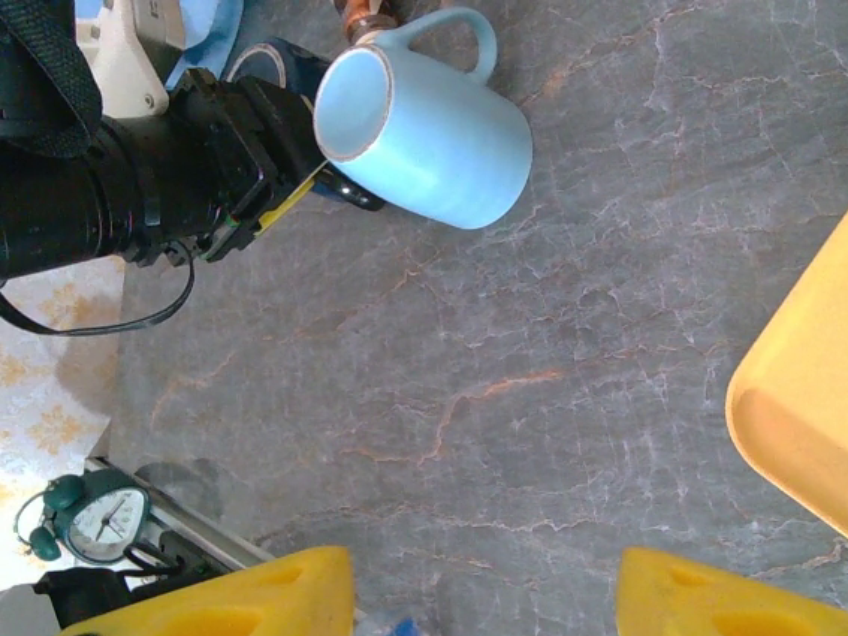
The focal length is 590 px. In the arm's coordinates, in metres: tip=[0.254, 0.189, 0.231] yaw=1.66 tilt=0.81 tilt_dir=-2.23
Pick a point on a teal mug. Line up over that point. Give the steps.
Teal mug: pixel (413, 127)
Where the gripper would land: (770, 454)
Offset right in the picture ≈ -0.135 m
Offset up in the picture ≈ 0.154 m
Picture right, in the arm's axes = (cos(yaw), sin(yaw)) = (cos(1.66), sin(1.66)) = (-0.089, 0.996)
Picture up, in the arm's axes = (-sin(yaw), cos(yaw)) = (-0.996, -0.089)
Move = offset right × picture right + offset up × picture up = -0.135 × (-0.089, 0.996) + 0.154 × (-0.996, -0.089) = (-0.141, -0.148) m
Goal = tip + move = (0.254, 0.189) + (-0.141, -0.148) = (0.113, 0.041) m
Distance to move = √((-0.141)² + (-0.148)²) = 0.204 m
Lined up already (within 0.02 m)? 0.204 ≥ 0.02, so no
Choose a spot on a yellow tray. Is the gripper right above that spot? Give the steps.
Yellow tray: pixel (842, 395)
Where the gripper would land: (770, 454)
Offset right in the picture ≈ 0.027 m
Offset up in the picture ≈ 0.026 m
Picture right, in the arm's axes = (cos(yaw), sin(yaw)) = (cos(1.66), sin(1.66)) = (-0.089, 0.996)
Picture up, in the arm's axes = (-sin(yaw), cos(yaw)) = (-0.996, -0.089)
Move = offset right × picture right + offset up × picture up = 0.027 × (-0.089, 0.996) + 0.026 × (-0.996, -0.089) = (-0.028, 0.025) m
Goal = tip + move = (0.254, 0.189) + (-0.028, 0.025) = (0.226, 0.214) m
Distance to move = √((-0.028)² + 0.025²) = 0.038 m
Lined up (within 0.02 m)? 0.038 ≥ 0.02, so no
